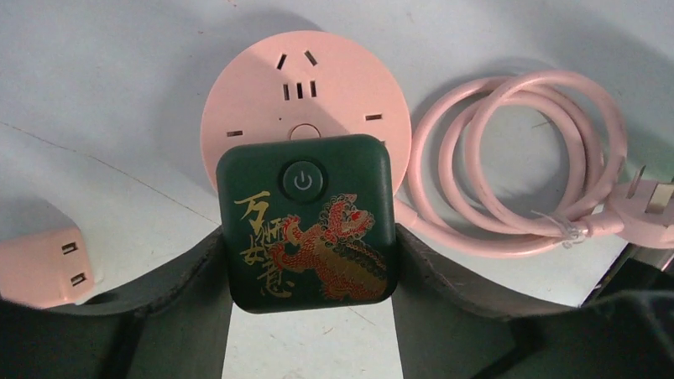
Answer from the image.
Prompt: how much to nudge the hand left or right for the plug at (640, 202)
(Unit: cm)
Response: right 16 cm

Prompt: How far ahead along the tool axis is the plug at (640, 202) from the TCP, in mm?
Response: 24 mm

